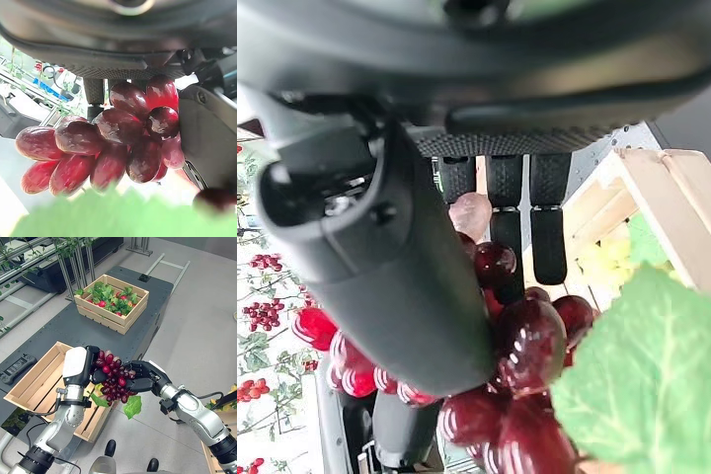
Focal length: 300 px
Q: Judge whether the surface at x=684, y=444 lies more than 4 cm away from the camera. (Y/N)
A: Y
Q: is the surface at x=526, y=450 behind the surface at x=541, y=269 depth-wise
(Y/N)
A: N
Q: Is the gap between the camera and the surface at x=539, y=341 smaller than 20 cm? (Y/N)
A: Y
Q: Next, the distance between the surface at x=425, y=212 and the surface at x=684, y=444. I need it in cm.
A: 8.7 cm
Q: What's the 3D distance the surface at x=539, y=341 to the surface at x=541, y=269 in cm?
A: 6.8 cm
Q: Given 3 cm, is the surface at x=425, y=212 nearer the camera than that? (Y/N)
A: N
